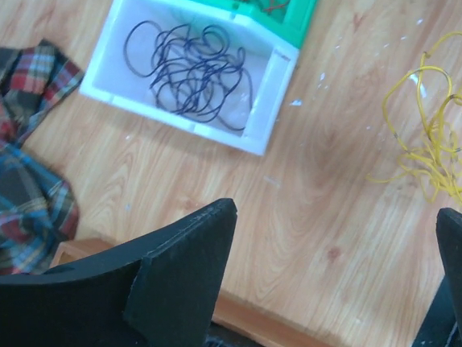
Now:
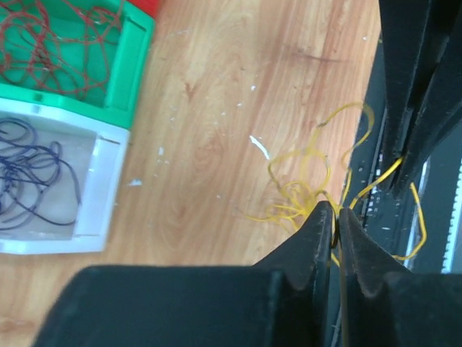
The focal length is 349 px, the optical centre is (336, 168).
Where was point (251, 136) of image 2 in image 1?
[410, 71]
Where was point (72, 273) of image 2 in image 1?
[235, 174]
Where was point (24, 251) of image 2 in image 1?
[208, 135]
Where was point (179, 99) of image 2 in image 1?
[345, 28]
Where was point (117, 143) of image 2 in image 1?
[287, 59]
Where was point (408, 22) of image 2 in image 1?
moved
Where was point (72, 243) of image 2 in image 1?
[241, 140]
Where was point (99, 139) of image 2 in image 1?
[274, 53]
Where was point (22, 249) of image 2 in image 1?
[207, 132]
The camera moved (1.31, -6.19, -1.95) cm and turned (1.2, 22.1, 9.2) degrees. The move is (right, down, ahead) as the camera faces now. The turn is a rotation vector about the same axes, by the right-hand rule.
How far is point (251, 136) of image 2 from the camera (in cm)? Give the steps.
In image 1: (410, 71)
Lens distortion: small
Corrected for the turn = (410, 71) rotated by (-1.2, -22.1, -9.2) degrees = (258, 79)
Shift in y = 79 − 136 = -57 px
Pixels from centre = 79 − 168 = -89 px
Depth = (focal length × move down − pixels from centre × move ahead) / shift = (349 × (-6.19) − (-89) × (-1.95)) / (-57) = (-2160.31 − 173.55) / (-57) = -2333.86 / (-57) = 40.9 cm
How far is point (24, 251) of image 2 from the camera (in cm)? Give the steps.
In image 1: (208, 135)
Lens distortion: too large to triangulate
Estimated depth ≈ 27.3 cm
